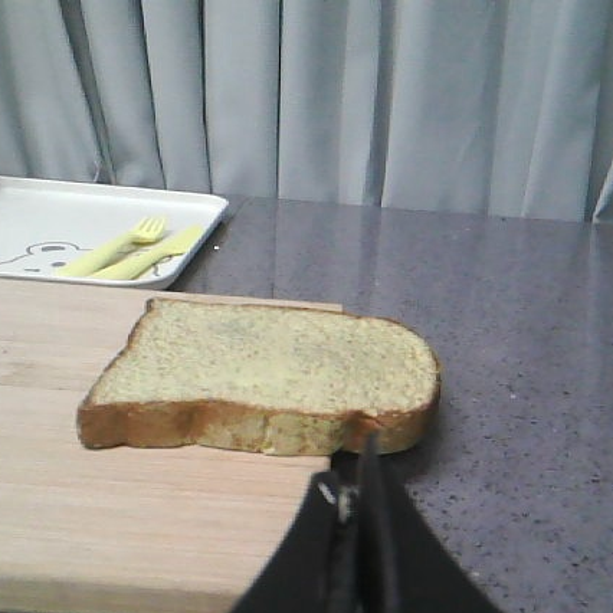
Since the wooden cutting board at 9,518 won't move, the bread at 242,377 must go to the left in the image to meet it.
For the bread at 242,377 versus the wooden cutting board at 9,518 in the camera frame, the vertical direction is up.
